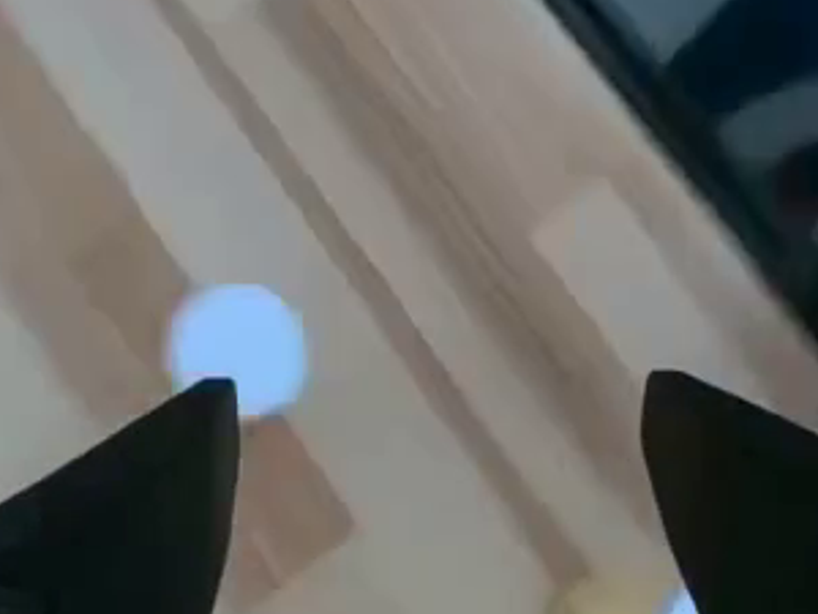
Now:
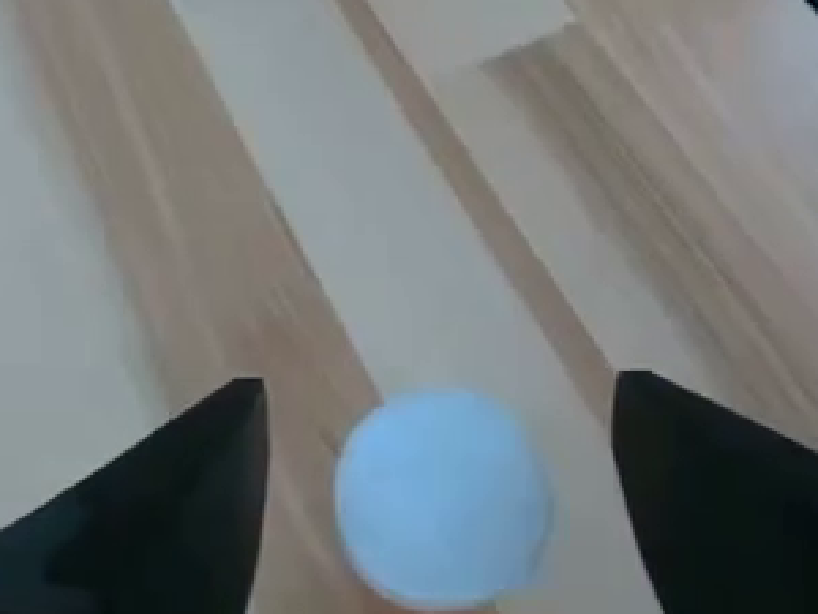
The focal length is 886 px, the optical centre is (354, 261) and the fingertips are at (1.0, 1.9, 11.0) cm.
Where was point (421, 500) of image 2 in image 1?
[229, 358]
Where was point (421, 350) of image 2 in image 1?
[221, 248]
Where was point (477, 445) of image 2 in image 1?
[274, 327]
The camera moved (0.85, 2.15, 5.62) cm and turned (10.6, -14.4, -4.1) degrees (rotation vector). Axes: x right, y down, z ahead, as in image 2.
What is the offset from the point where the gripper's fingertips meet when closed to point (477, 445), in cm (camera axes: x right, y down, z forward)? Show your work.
Same point in image 1: (274, 327)
Lens distortion: small
With the camera's turn undone = (274, 327) rotated by (-10.6, 14.4, 4.1) degrees = (489, 500)
Disparity in y = 500 - 445 = 55 px
Pixels from centre = 500 - 261 = 239 px
Depth = (focal length · move down - pixels from centre · move ahead) / disparity = (886 · 2.15 - 239 · 5.62) / 55 = (1904.9 - 1343.18) / 55 = 561.72 / 55 = 10.2 cm
Right of the camera = (x - centre x) · depth / focal length = (477 - 354) · 10.2 / 886 = 1.4 cm
Down from the camera = (y - centre y) · depth / focal length = (445 - 261) · 10.2 / 886 = 2.1 cm
Offset = (right, down, depth) - fingertips = (1.4, 2.1, 10.2) - (1.0, 1.9, 11.0) = (0.4, 0.2, -0.8) cm
Would the fingertips close on that exact spot? yes
